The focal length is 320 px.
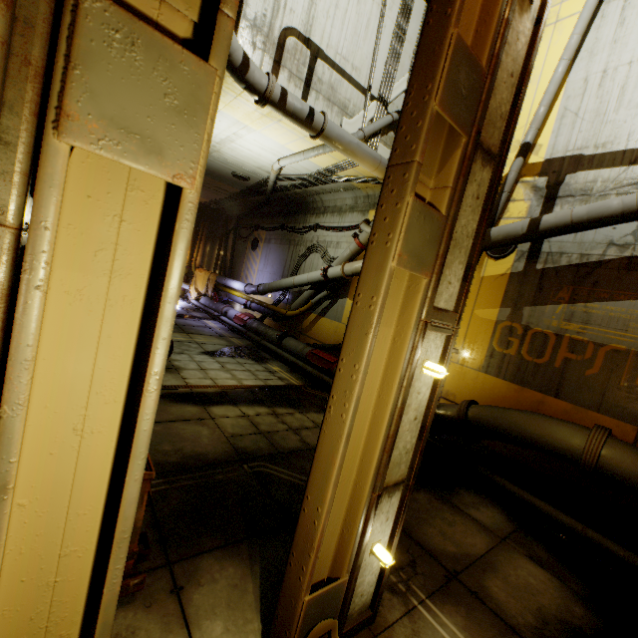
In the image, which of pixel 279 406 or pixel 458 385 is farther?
pixel 458 385

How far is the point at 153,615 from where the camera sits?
8.99 ft

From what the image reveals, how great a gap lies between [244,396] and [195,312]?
12.4 metres

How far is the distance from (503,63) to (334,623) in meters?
4.67

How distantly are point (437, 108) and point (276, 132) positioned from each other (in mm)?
8482

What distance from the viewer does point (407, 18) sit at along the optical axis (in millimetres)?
8820

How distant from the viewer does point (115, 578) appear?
147cm

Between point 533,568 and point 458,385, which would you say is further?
point 458,385

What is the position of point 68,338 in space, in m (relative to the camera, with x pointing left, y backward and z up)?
(1.03, -1.31, -0.08)

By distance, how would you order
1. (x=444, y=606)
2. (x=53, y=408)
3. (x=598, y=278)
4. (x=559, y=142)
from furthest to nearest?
1. (x=559, y=142)
2. (x=598, y=278)
3. (x=444, y=606)
4. (x=53, y=408)

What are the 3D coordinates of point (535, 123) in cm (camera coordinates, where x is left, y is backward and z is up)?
(-519, -763, 469)

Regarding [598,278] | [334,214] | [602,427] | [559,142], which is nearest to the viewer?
[602,427]

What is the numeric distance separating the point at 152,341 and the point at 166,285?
9.8 inches

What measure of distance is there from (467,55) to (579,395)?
24.0 feet

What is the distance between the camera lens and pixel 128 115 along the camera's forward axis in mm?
1118

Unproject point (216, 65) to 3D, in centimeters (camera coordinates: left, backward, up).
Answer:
(40, -126, 101)

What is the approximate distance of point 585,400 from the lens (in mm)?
6668

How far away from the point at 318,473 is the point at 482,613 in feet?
9.94

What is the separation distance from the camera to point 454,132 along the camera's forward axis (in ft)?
7.75

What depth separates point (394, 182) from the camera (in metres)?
2.18

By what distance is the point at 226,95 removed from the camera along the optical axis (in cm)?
790

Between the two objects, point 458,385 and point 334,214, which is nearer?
point 458,385

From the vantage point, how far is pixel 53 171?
3.44 ft
